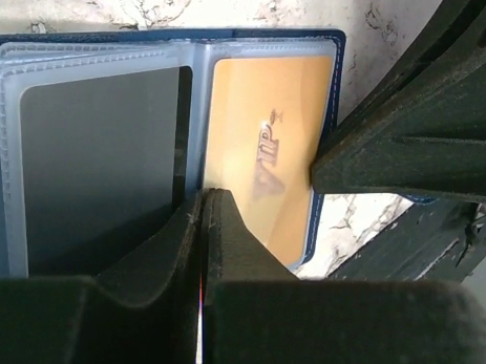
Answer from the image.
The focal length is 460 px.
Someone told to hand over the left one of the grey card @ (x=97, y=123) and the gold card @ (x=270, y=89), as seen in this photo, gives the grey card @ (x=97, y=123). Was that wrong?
No.
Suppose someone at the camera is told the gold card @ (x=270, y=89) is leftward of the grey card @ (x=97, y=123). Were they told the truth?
No.
